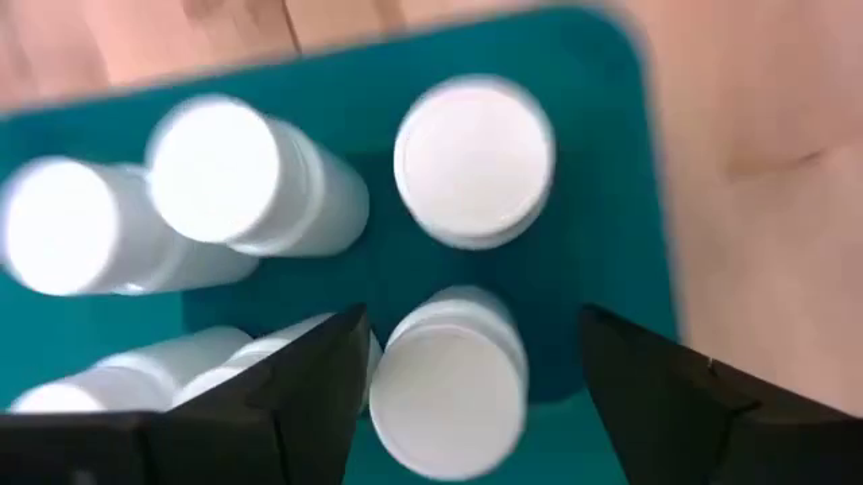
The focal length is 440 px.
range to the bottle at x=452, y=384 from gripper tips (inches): 0.6
